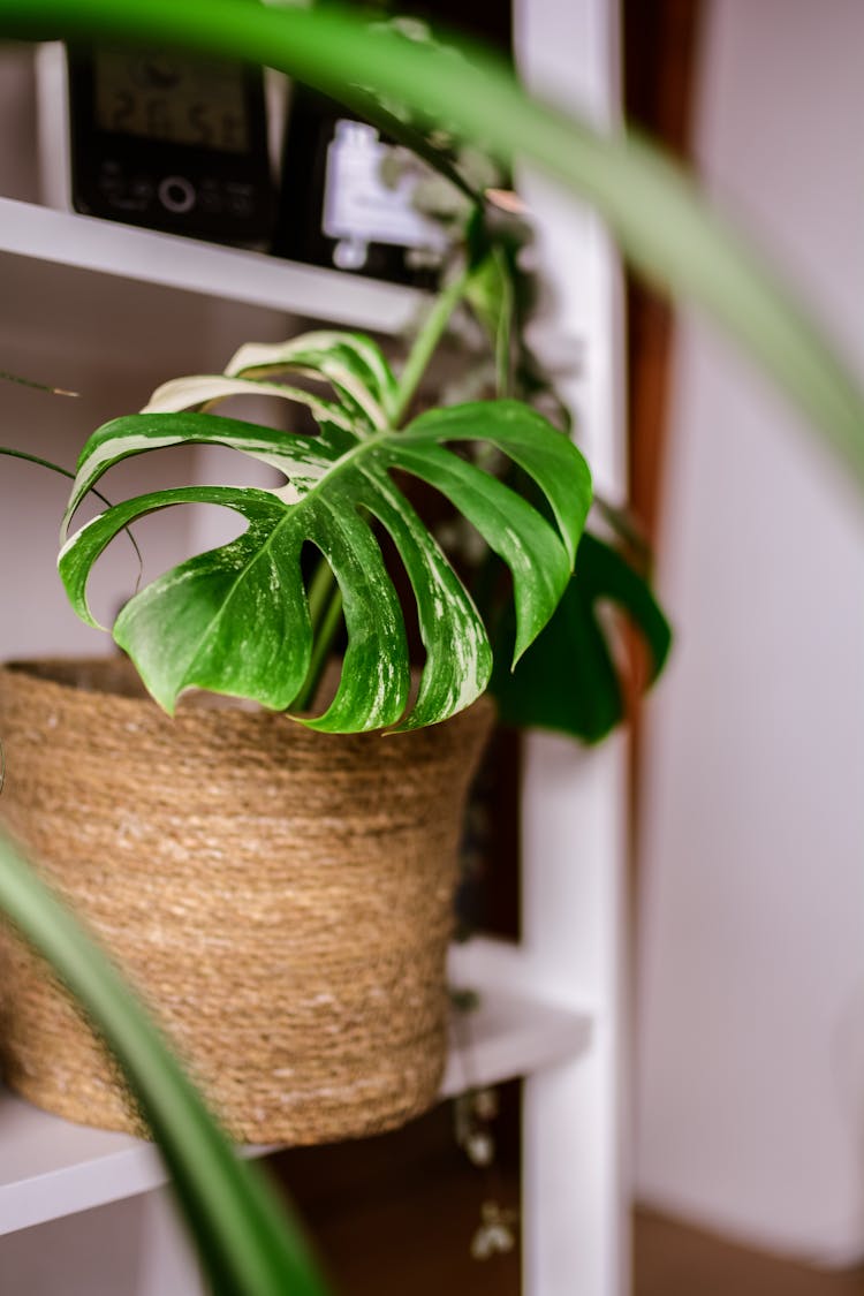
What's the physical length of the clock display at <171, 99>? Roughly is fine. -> approx. 7 cm
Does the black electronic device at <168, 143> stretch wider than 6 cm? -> yes
